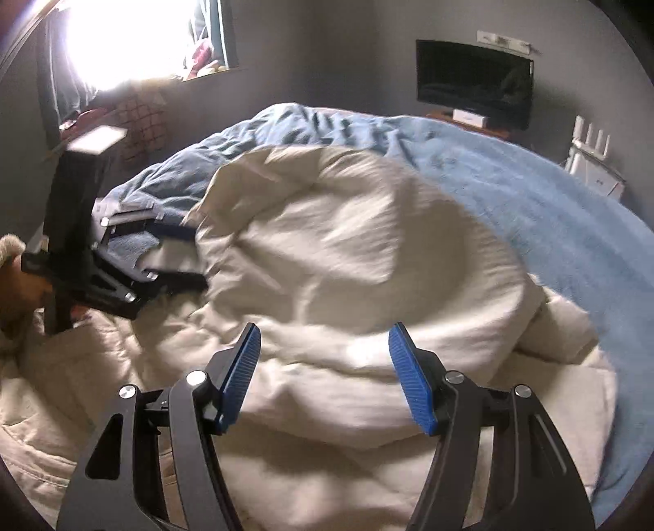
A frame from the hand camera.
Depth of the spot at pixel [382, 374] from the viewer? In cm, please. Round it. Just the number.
13
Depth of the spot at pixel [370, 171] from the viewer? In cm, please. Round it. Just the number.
19
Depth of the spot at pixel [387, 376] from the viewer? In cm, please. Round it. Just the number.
13
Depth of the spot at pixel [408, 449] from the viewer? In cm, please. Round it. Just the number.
11
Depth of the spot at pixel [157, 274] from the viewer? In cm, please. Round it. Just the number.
15
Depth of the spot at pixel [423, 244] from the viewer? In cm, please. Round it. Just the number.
17
